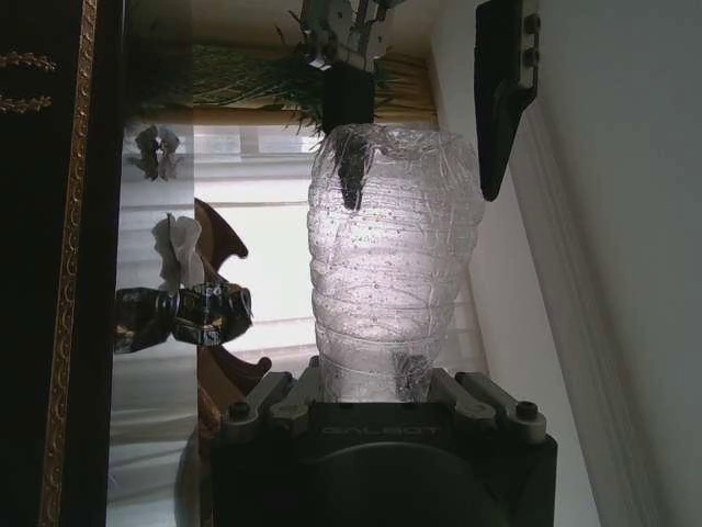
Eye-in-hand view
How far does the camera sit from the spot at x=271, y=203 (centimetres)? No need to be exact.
285 cm, roughly.
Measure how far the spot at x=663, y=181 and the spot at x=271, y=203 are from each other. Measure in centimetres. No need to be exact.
Looks like 210 cm.
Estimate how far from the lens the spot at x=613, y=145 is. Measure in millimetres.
1789 mm.
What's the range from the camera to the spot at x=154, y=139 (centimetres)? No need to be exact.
Around 48 cm.
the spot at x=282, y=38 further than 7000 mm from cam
no
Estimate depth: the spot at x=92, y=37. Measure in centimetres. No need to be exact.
39 cm, roughly.
